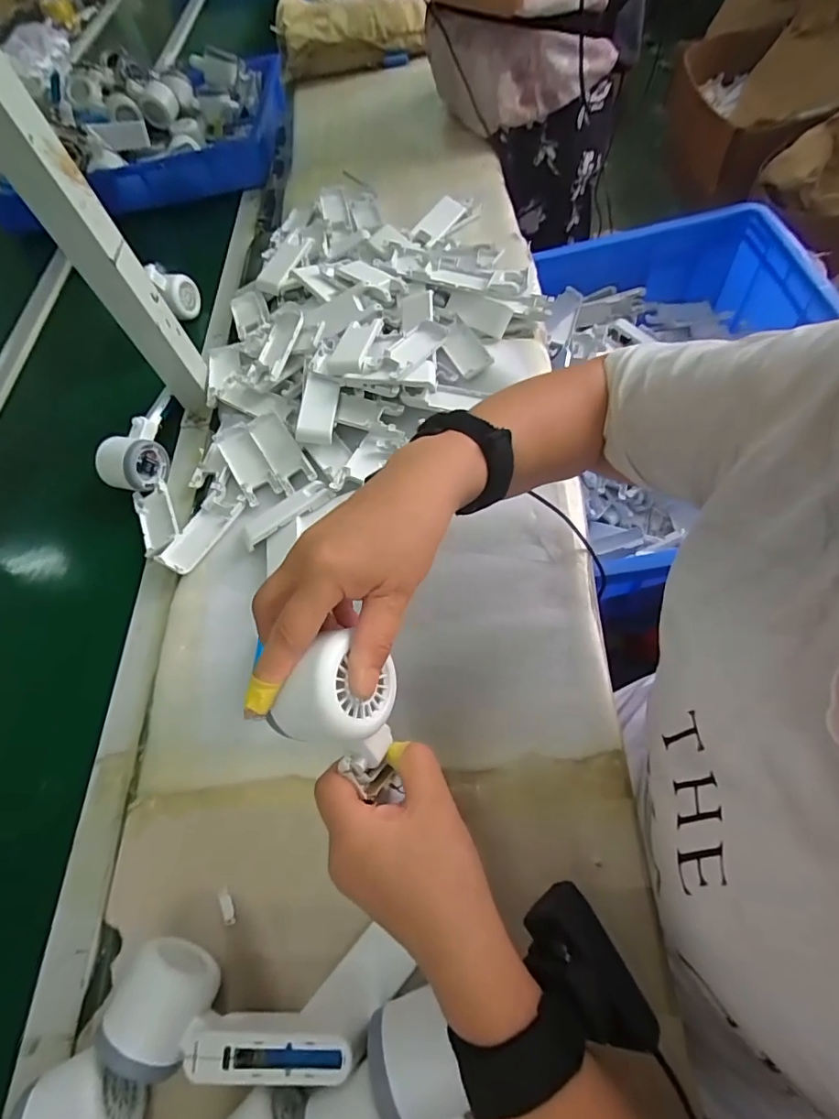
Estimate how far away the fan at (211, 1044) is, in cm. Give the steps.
Edge pixels: (136, 954), (343, 1082)
Real size ≈ 16.0 cm
Size in the image = √((343 - 136)² + (1082 - 954)²) = 243 px
Focal length ≈ 510 px
Distance = focal length × real size / size in the image = 510 × 16.0 / 243 = 33.6 cm
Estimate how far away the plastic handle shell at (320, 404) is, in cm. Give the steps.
Edge pixels: (320, 375), (307, 445)
Real size ≈ 8.1 cm
Size in the image = √((320 - 307)² + (445 - 375)²) = 71 px
Distance = focal length × real size / size in the image = 510 × 8.1 / 71 = 58.2 cm
